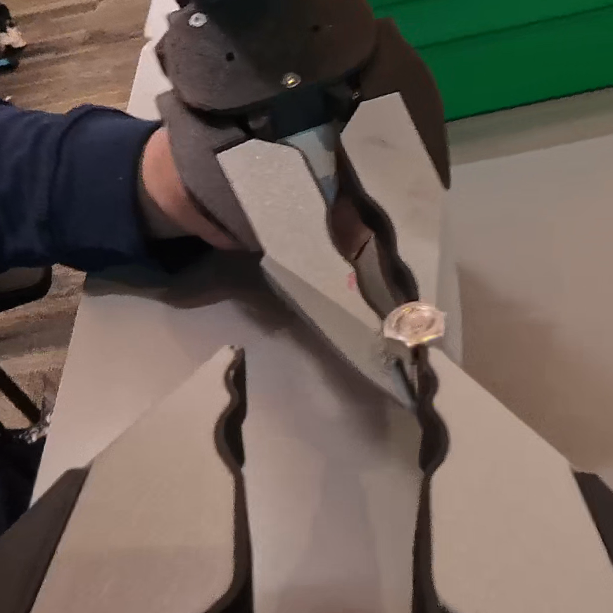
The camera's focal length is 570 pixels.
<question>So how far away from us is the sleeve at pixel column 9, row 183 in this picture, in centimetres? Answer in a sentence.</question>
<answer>The sleeve at pixel column 9, row 183 sits 33.9 cm from the camera.</answer>
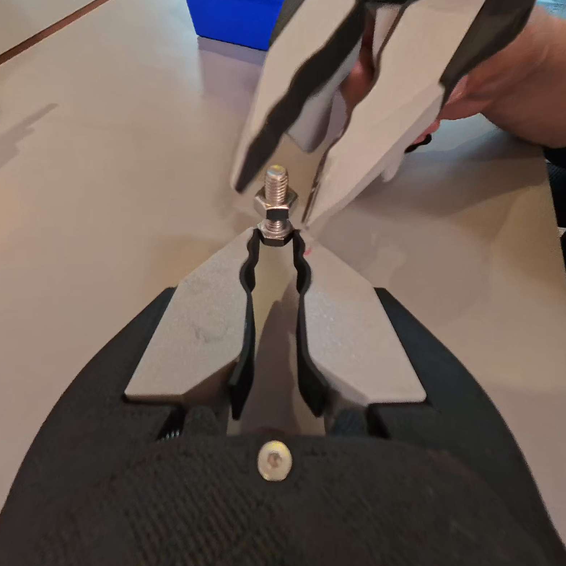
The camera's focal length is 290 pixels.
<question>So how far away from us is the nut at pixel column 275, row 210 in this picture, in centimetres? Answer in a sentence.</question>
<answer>The nut at pixel column 275, row 210 sits 11.8 cm from the camera.</answer>
